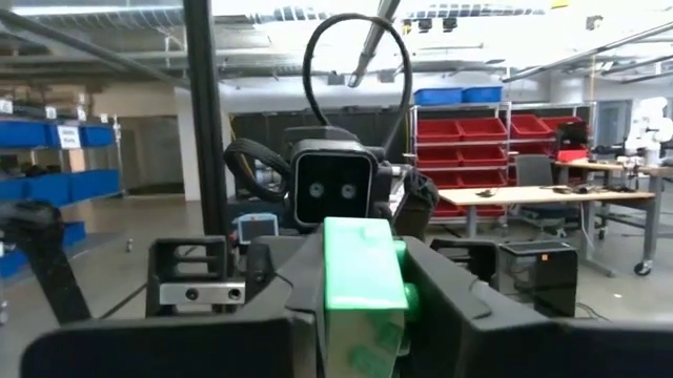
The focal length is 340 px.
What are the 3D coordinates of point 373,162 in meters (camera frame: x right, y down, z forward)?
(0.020, -0.016, 0.193)

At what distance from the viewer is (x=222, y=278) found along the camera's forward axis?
0.177 m

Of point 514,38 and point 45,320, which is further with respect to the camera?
point 514,38

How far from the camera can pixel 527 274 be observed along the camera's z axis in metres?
2.436

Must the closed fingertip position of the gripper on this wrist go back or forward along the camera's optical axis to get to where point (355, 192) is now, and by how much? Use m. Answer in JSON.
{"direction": "forward", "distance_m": 0.088}

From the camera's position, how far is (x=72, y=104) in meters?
3.663

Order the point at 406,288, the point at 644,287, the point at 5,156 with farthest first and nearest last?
the point at 5,156 → the point at 644,287 → the point at 406,288

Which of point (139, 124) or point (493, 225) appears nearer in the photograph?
point (493, 225)

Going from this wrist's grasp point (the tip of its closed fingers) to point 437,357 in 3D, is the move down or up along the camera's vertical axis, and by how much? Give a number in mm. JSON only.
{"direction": "down", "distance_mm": 20}

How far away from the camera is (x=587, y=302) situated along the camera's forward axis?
2.631 m

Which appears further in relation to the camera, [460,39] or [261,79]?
[261,79]

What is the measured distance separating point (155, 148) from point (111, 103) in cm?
86.4

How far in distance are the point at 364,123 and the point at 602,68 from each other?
3726 millimetres

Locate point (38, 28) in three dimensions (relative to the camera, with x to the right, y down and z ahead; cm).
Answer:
(-299.2, -161.0, 334.9)

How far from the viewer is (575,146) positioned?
4.245m

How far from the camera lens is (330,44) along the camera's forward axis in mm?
4863

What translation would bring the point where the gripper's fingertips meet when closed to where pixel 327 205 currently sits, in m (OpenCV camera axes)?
(-0.017, -0.010, 0.088)

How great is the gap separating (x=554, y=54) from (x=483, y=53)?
1.036 meters

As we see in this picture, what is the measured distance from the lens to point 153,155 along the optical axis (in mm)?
5132

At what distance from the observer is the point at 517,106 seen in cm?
472.4

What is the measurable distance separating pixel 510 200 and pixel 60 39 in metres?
4.778

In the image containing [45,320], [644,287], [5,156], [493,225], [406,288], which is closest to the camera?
[406,288]

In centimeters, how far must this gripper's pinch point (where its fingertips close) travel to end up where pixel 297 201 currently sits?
9.2

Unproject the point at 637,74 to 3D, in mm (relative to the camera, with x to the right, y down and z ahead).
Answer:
(4465, -1740, 5019)

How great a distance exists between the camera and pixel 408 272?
95 mm

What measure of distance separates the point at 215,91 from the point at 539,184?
3.959m

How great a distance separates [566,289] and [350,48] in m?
4.055
